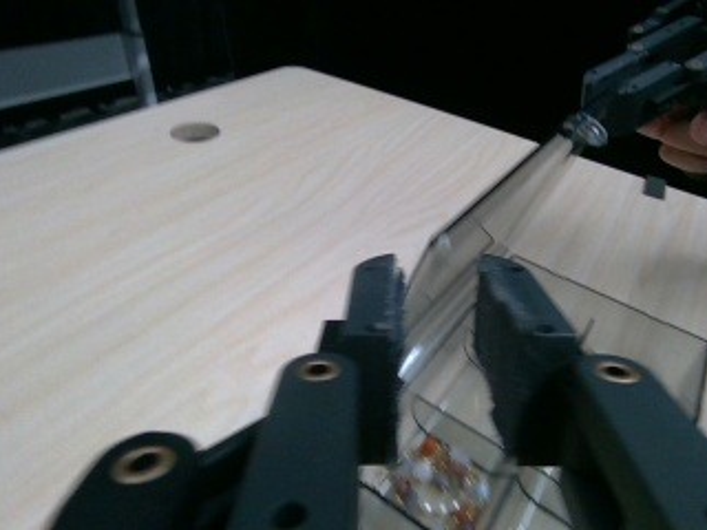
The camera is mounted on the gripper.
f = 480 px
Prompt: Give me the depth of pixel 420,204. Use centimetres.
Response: 43.0 cm.

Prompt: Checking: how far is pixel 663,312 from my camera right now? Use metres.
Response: Pixel 663,312 sits about 0.334 m away.

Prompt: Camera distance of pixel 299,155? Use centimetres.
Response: The depth is 48.9 cm.

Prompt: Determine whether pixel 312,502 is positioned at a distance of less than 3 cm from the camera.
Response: Nope.

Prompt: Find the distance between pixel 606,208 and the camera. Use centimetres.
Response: The camera is 44.1 cm from pixel 606,208.

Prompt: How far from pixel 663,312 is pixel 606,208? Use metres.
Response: Roughly 0.141 m.

